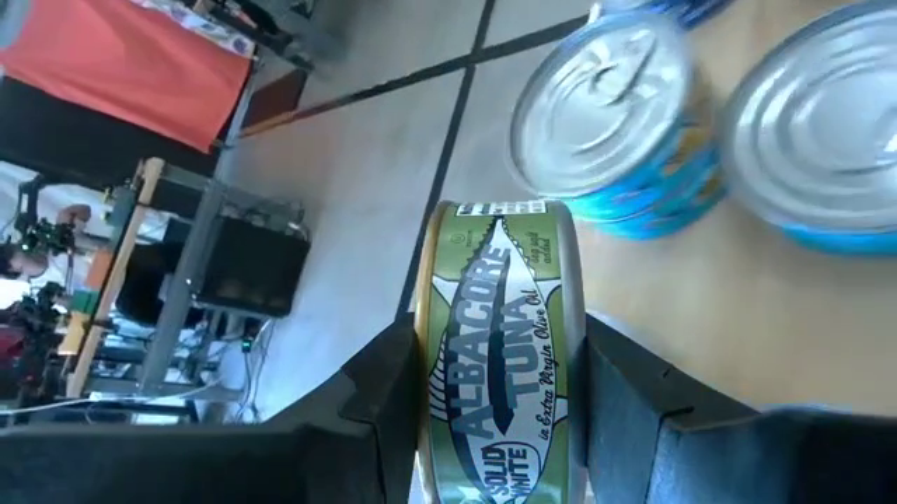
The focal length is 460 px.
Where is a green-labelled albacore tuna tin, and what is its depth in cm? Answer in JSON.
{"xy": [499, 319], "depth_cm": 8.7}
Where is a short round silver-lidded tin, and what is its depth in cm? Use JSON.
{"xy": [808, 132], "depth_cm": 15.7}
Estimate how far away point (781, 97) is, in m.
0.17
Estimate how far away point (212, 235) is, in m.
2.32
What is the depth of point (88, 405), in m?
2.34
